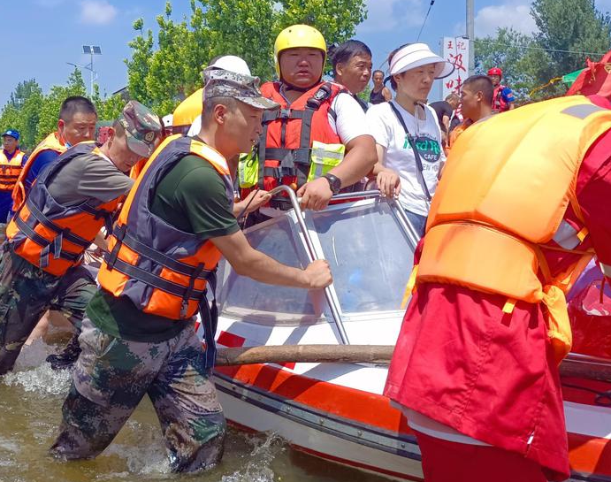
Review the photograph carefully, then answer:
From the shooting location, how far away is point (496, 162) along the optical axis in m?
1.96

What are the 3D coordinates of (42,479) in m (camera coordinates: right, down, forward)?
(-1.29, 1.17, 3.36)

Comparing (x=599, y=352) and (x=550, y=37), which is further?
(x=550, y=37)

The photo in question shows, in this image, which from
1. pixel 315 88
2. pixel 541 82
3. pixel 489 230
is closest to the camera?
pixel 489 230

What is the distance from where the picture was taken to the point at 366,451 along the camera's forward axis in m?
3.05

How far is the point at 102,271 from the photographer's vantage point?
10.3ft

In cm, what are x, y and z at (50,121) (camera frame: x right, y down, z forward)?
(-2422, -1139, 6390)

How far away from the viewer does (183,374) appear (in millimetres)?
3166

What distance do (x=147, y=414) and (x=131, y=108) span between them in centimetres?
206

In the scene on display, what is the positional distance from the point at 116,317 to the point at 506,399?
1.83 meters

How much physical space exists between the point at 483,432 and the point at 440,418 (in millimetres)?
122

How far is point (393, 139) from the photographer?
430 centimetres

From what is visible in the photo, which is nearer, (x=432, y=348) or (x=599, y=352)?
(x=432, y=348)

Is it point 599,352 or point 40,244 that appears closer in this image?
point 599,352

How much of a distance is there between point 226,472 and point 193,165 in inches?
62.4

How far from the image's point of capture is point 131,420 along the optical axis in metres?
4.38

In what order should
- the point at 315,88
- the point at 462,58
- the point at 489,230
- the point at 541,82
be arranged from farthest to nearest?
the point at 541,82 → the point at 462,58 → the point at 315,88 → the point at 489,230

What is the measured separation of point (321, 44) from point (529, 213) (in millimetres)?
2676

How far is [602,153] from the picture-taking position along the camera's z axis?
1820 millimetres

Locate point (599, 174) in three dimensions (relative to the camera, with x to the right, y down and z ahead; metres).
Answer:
(0.81, -0.18, 1.82)

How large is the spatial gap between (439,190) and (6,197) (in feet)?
40.9

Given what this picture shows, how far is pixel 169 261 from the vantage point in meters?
2.95

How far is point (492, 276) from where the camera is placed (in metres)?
1.86
